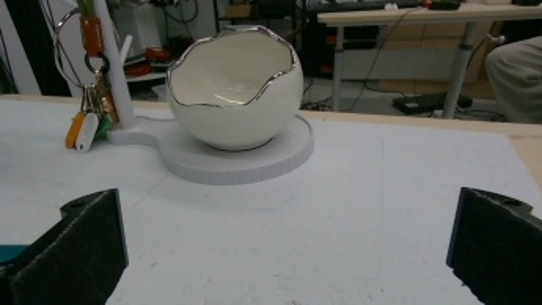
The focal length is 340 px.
how wide is the bowl, more than 20 cm? True or false?
Answer:
false
How far off is the bowl from whoever took this picture?
Answer:
I'd estimate 38 cm.
